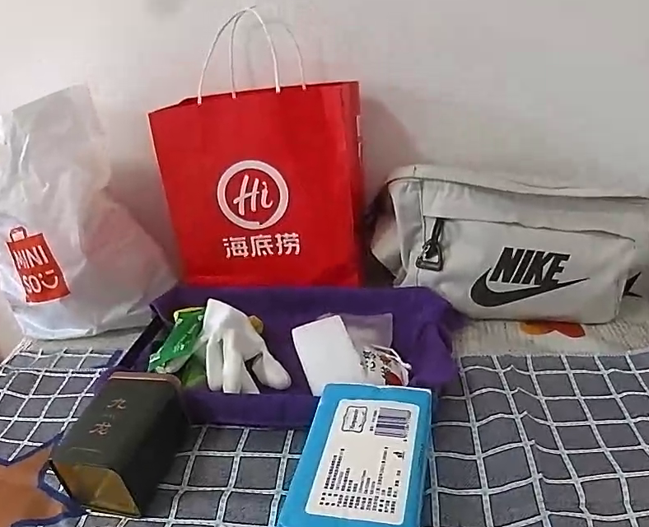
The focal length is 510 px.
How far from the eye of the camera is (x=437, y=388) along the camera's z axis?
425 millimetres

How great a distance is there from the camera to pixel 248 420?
445 mm

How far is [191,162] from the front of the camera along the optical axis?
1.917 ft

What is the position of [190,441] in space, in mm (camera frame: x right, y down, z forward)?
(-127, 162, 441)

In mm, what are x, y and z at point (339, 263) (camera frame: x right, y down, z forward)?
(18, 0, 616)

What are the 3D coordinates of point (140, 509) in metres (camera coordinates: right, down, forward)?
(-0.154, 0.192, 0.358)

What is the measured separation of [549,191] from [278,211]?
1.037ft

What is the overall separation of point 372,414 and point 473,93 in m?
0.459

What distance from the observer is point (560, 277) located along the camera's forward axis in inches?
21.66

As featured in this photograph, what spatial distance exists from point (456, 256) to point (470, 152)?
17.5 centimetres

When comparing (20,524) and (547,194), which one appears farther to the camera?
(547,194)

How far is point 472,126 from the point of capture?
647 millimetres

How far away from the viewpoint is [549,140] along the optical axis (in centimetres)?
63.9

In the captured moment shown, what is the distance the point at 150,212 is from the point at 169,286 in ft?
0.476

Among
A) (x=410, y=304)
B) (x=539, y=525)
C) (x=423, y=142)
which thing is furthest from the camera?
(x=423, y=142)

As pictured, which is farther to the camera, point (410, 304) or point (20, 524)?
point (410, 304)

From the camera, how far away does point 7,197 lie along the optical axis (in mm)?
527

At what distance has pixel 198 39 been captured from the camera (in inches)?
24.92

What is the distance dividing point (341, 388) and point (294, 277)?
243 millimetres

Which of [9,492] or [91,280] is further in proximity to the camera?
[91,280]

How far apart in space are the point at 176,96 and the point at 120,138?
0.107m

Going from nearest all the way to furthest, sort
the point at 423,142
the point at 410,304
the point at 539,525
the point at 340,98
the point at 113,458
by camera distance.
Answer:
the point at 539,525, the point at 113,458, the point at 340,98, the point at 410,304, the point at 423,142

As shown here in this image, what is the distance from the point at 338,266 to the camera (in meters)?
0.617
